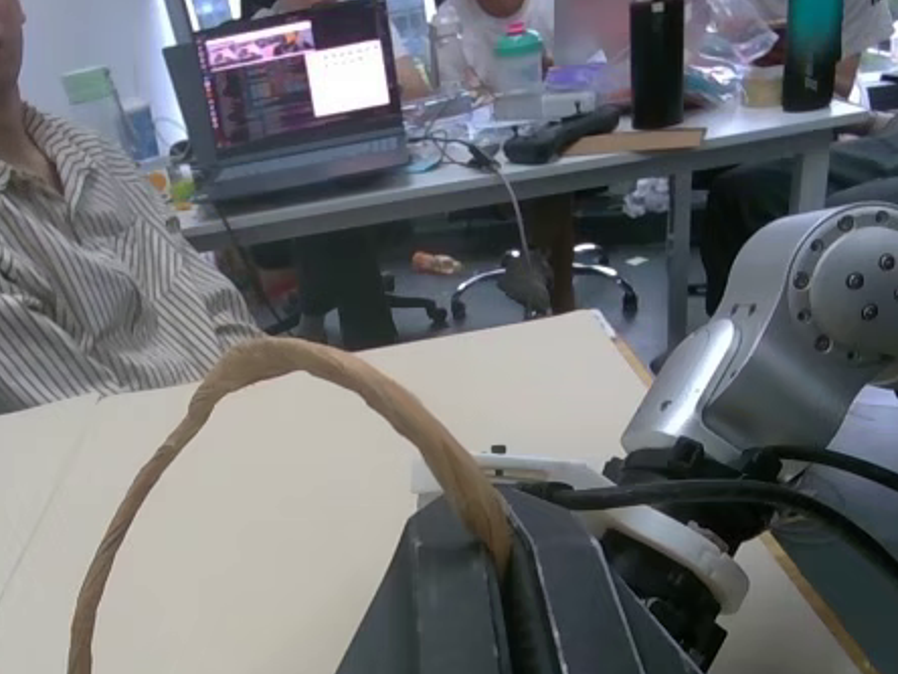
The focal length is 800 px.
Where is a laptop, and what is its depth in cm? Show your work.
Position in the image: (292, 100)
Endpoints: (187, 120), (395, 79)
Span in the image = sqrt((395 - 187)^2 + (120 - 79)^2) = 212 px
Physical span ≈ 35.7 cm
Distance from the camera = focal length * physical span / span in the image = 800 * 35.7 / 212 = 134.7 cm
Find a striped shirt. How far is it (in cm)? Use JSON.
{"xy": [31, 292], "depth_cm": 88.4}
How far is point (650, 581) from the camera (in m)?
0.265
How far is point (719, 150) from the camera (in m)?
1.061
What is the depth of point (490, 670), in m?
0.064
